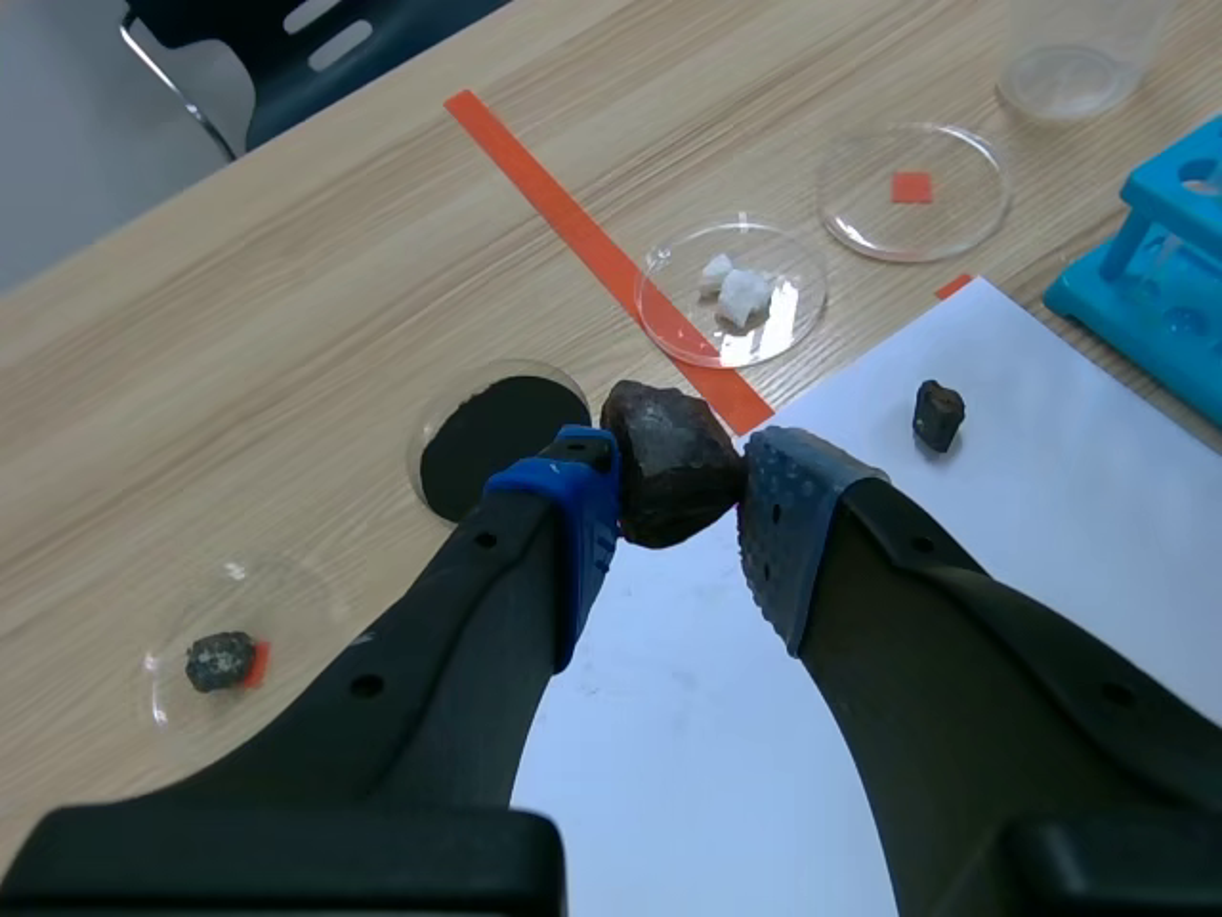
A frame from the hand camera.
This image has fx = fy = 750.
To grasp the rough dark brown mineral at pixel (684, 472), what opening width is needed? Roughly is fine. 0.02m
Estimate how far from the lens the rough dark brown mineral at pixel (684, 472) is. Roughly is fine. 0.14m
